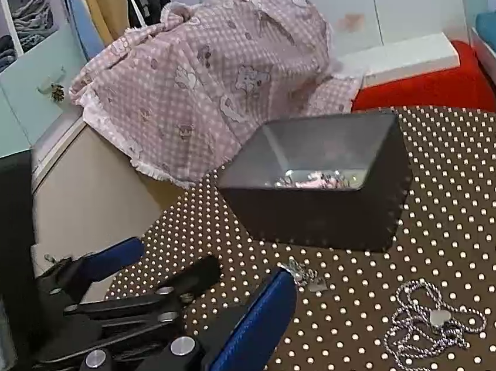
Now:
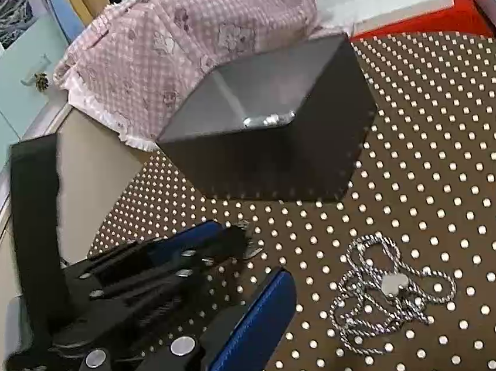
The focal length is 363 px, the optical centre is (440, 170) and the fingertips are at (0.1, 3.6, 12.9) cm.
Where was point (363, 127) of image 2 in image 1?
[402, 190]
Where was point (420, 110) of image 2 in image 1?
[450, 179]
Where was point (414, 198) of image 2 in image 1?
[450, 252]
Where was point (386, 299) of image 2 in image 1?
[433, 330]
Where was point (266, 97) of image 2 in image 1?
[309, 152]
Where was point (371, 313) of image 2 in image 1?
[419, 341]
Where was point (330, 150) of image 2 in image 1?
[378, 210]
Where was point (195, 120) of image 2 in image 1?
[253, 171]
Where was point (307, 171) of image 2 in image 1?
[359, 226]
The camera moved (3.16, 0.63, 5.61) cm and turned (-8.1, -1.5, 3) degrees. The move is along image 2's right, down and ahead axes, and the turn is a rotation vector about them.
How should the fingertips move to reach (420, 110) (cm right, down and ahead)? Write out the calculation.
Match in image 1: (450, 179)
Lens distortion: small
Without the rotation = (450, 179) rotated by (8.1, 1.5, -3) degrees = (459, 127)
Shift in x = 459 - 420 = 39 px
Pixels from centre = 459 - 440 = 19 px
Depth = (focal length × move right - pixels from centre × move ahead) / shift = (363 × 3.16 - 19 × 5.61) / 39 = (1147.08 - 106.59) / 39 = 1040.49 / 39 = 26.7 cm
Right of the camera = (x - centre x) × depth / focal length = (420 - 440) × 26.7 / 363 = -1.5 cm
Down from the camera = (y - centre y) × depth / focal length = (110 - 170) × 26.7 / 363 = -4.4 cm
From the fingertips = (right, down, depth) - fingertips = (-1.5, -4.4, 26.7) - (0.1, 3.6, 12.9) = (-1.6, -8.0, 13.8) cm
If I closed now, would that point be between the fingertips? no
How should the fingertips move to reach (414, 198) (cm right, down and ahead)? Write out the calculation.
Match in image 1: (450, 252)
Lens distortion: small
Without the rotation = (450, 252) rotated by (8.1, 1.5, -3) degrees = (462, 199)
Shift in x = 462 - 414 = 48 px
Pixels from centre = 462 - 440 = 22 px
Depth = (focal length × move right - pixels from centre × move ahead) / shift = (363 × 3.16 - 22 × 5.61) / 48 = (1147.08 - 123.42) / 48 = 1023.66 / 48 = 21.3 cm
Right of the camera = (x - centre x) × depth / focal length = (414 - 440) × 21.3 / 363 = -1.5 cm
Down from the camera = (y - centre y) × depth / focal length = (198 - 170) × 21.3 / 363 = 1.6 cm
From the fingertips = (right, down, depth) - fingertips = (-1.5, 1.6, 21.3) - (0.1, 3.6, 12.9) = (-1.6, -2.0, 8.4) cm
If I closed now, would that point be between the fingertips? no
